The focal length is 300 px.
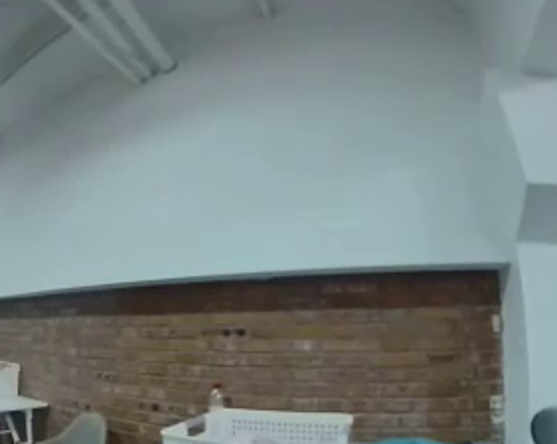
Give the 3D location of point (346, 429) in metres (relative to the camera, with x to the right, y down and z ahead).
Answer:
(0.135, 0.431, 0.510)

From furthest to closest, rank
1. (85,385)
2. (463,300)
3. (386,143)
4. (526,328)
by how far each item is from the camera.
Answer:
(85,385)
(386,143)
(463,300)
(526,328)

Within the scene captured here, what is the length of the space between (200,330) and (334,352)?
61.7cm

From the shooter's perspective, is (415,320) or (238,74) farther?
(238,74)

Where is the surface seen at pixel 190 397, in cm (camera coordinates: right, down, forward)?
(-42.1, 75.3, 116.2)

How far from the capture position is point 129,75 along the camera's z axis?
1.911 metres

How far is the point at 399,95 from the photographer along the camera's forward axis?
1301 millimetres

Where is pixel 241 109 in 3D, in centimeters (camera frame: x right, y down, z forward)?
(-18.7, -56.5, 154.3)

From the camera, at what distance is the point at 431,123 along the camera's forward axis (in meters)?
1.195

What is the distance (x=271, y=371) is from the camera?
1.101 meters

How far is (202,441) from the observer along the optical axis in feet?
1.437

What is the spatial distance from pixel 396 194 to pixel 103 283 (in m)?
1.403

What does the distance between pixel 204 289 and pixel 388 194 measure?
896 mm

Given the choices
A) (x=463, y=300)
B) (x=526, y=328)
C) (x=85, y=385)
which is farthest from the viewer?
(x=85, y=385)

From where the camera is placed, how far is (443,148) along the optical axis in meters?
1.129

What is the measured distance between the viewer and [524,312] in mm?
739

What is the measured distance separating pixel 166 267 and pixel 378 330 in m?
0.939

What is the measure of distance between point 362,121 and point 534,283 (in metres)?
0.943

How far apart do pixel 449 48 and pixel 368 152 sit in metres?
0.807

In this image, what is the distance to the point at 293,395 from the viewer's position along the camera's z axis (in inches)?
40.65

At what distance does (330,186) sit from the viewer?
1.203 meters

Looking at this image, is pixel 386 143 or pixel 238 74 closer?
pixel 386 143

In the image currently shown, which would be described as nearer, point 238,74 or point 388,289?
point 388,289
